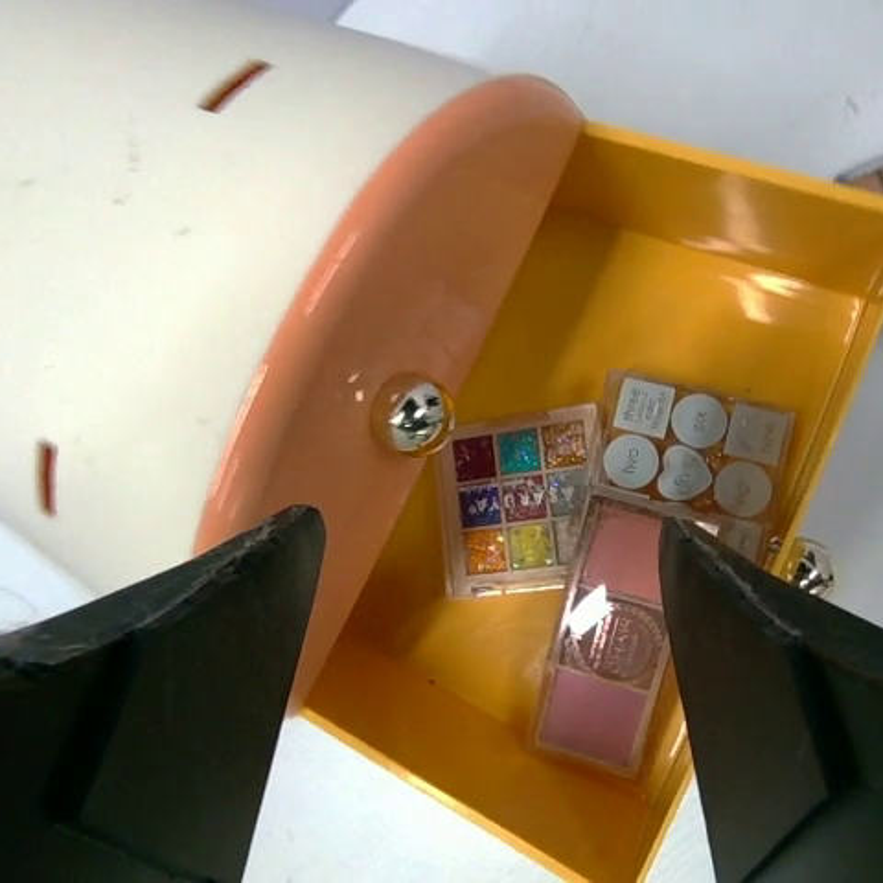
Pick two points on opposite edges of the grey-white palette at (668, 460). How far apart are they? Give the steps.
Physical size ≈ 6.3 cm
Opposite edges: (603, 445), (777, 485)
Size in pixels = √((777 − 603)² + (485 − 445)²) = 179 px
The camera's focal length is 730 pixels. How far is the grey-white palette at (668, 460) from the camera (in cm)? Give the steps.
Depth = focal length × physical size / size in pixels = 730 × 6.3 / 179 = 25.7 cm
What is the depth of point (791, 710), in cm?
7.7
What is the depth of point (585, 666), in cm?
26.3
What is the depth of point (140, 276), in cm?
17.4
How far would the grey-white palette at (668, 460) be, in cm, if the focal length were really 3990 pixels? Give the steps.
Depth = focal length × physical size / size in pixels = 3990 × 6.3 / 179 = 140.4 cm
